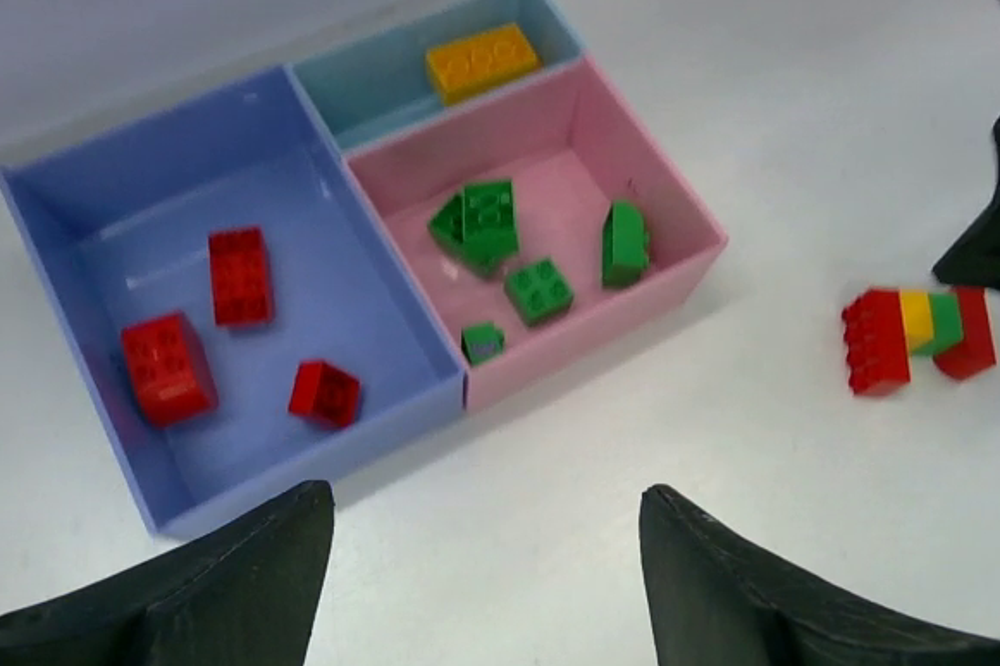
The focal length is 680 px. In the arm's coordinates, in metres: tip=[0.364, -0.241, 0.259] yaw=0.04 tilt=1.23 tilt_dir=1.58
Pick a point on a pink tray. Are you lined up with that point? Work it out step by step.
Pink tray: at (565, 186)
Going straight down, the gripper lands at: (457, 597)
Offset right in the image ≈ 0.063 m
Offset up in the image ≈ 0.272 m
Image right, in the arm's axes = (cos(yaw), sin(yaw)) = (cos(0.04), sin(0.04)) = (0.999, 0.040)
Image up, in the arm's axes = (-sin(yaw), cos(yaw)) = (-0.040, 0.999)
Move = offset right × image right + offset up × image up = 0.063 × (0.999, 0.040) + 0.272 × (-0.040, 0.999) = (0.052, 0.274) m
Goal = tip + move = (0.364, -0.241) + (0.052, 0.274) = (0.416, 0.033) m
Distance to move = √(0.052² + 0.274²) = 0.279 m
Lined up (within 0.02 m)? 0.279 ≥ 0.02, so no
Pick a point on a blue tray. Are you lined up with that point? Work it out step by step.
Blue tray: at (135, 238)
Going straight down, the gripper lands at: (457, 597)
Offset right in the image ≈ -0.214 m
Offset up in the image ≈ 0.217 m
Image right, in the arm's axes = (cos(yaw), sin(yaw)) = (cos(0.04), sin(0.04)) = (0.999, 0.040)
Image up, in the arm's axes = (-sin(yaw), cos(yaw)) = (-0.040, 0.999)
Move = offset right × image right + offset up × image up = -0.214 × (0.999, 0.040) + 0.217 × (-0.040, 0.999) = (-0.222, 0.208) m
Goal = tip + move = (0.364, -0.241) + (-0.222, 0.208) = (0.142, -0.033) m
Distance to move = √((-0.222)² + 0.208²) = 0.304 m
Lined up (within 0.02 m)? 0.304 ≥ 0.02, so no
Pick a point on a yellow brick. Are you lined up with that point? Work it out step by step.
Yellow brick: at (481, 59)
Going straight down, the gripper lands at: (457, 597)
Offset right in the image ≈ 0.002 m
Offset up in the image ≈ 0.323 m
Image right, in the arm's axes = (cos(yaw), sin(yaw)) = (cos(0.04), sin(0.04)) = (0.999, 0.040)
Image up, in the arm's axes = (-sin(yaw), cos(yaw)) = (-0.040, 0.999)
Move = offset right × image right + offset up × image up = 0.002 × (0.999, 0.040) + 0.323 × (-0.040, 0.999) = (-0.011, 0.323) m
Goal = tip + move = (0.364, -0.241) + (-0.011, 0.323) = (0.353, 0.082) m
Distance to move = √((-0.011)² + 0.323²) = 0.323 m
Lined up (within 0.02 m)? 0.323 ≥ 0.02, so no
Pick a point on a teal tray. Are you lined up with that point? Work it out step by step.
Teal tray: at (367, 83)
Going straight down, the gripper lands at: (457, 597)
Offset right in the image ≈ -0.071 m
Offset up in the image ≈ 0.313 m
Image right, in the arm's axes = (cos(yaw), sin(yaw)) = (cos(0.04), sin(0.04)) = (0.999, 0.040)
Image up, in the arm's axes = (-sin(yaw), cos(yaw)) = (-0.040, 0.999)
Move = offset right × image right + offset up × image up = -0.071 × (0.999, 0.040) + 0.313 × (-0.040, 0.999) = (-0.083, 0.310) m
Goal = tip + move = (0.364, -0.241) + (-0.083, 0.310) = (0.281, 0.069) m
Distance to move = √((-0.083)² + 0.310²) = 0.321 m
Lined up (within 0.02 m)? 0.321 ≥ 0.02, so no
